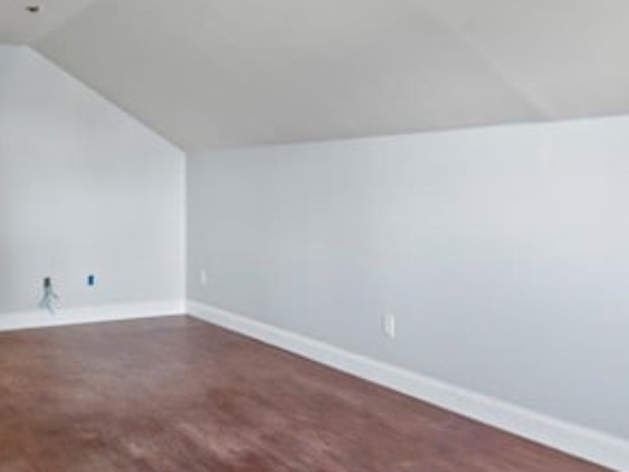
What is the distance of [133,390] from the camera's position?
4.68 metres

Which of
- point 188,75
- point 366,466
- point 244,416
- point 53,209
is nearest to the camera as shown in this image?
point 366,466

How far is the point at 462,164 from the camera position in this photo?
4375mm

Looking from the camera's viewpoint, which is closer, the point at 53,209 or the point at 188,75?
the point at 188,75

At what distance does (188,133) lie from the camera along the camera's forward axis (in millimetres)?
6493

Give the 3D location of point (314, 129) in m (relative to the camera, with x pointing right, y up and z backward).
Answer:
(-0.01, 0.71, -5.20)

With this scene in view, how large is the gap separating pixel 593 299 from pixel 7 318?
4.52 m

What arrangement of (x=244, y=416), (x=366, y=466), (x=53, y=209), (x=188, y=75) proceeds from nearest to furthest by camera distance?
(x=366, y=466) < (x=244, y=416) < (x=188, y=75) < (x=53, y=209)

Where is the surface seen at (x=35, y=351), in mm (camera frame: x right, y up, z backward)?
(-2038, -851, -5573)

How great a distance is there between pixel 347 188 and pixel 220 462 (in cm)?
215

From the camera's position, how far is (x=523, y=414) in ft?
13.5

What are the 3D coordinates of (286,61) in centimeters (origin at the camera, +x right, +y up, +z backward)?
(-16, 100, -444)

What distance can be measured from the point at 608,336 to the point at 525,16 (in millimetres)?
1481

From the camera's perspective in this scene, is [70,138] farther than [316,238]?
Yes

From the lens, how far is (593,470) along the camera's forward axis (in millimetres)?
3699

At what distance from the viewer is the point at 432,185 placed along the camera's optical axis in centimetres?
456

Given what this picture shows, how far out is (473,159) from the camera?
432 cm

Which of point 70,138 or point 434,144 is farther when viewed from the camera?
point 70,138

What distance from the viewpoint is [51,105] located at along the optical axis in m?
6.36

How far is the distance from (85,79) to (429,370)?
3.69 metres

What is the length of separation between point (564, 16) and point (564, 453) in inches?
78.3

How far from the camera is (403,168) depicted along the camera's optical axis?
4.73 m

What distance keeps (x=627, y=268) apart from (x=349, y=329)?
196 centimetres
